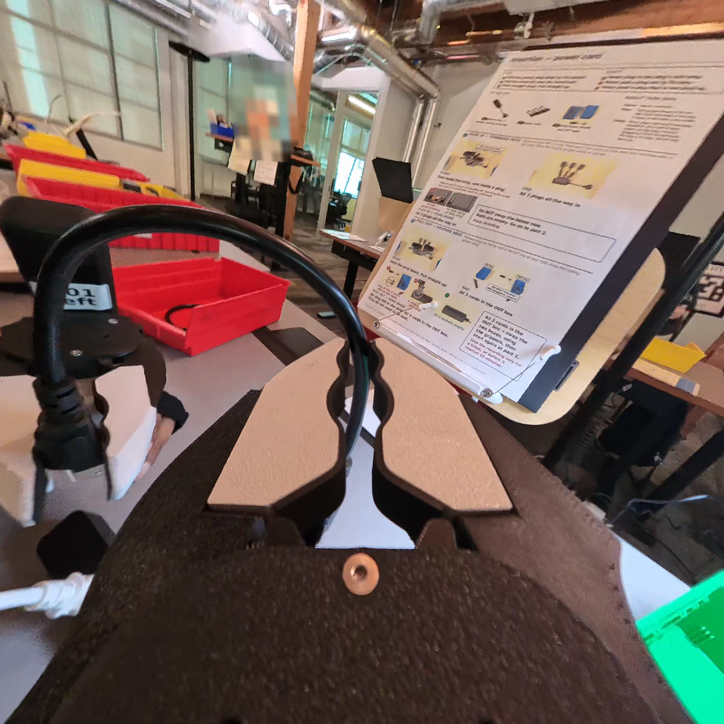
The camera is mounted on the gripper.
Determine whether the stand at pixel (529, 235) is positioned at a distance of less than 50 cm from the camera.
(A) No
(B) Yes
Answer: (B) Yes
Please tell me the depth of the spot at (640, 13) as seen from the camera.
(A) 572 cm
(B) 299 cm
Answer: (B) 299 cm
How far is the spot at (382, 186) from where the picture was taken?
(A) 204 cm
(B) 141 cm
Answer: (A) 204 cm
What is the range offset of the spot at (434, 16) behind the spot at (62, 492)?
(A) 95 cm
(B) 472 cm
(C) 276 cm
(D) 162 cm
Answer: (C) 276 cm
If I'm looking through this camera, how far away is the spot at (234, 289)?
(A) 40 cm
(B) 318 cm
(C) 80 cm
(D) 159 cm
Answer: (C) 80 cm
